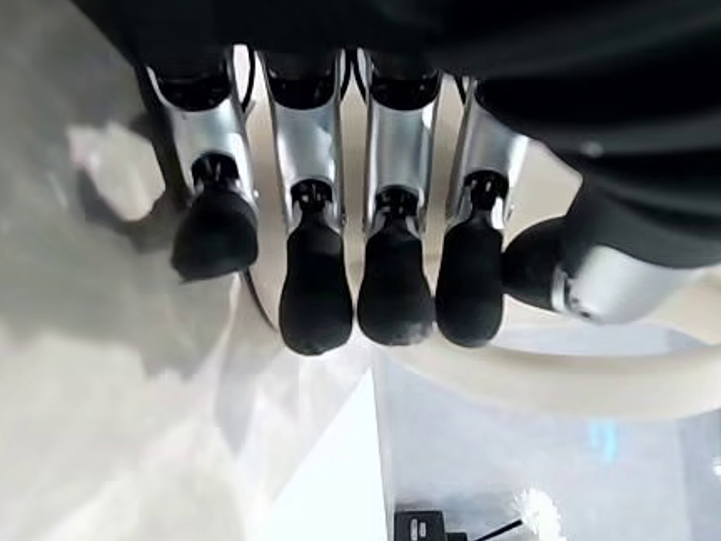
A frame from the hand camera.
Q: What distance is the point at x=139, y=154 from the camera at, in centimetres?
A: 11.7 centimetres, roughly.
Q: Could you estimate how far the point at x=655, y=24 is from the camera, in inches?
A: About 1.9 inches.
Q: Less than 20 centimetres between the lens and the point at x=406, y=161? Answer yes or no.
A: yes
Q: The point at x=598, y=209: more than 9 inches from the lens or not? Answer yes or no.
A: no
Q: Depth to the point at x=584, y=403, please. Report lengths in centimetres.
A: Roughly 13.8 centimetres from the viewpoint.
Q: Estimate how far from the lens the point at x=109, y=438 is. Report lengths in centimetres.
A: About 10.8 centimetres.
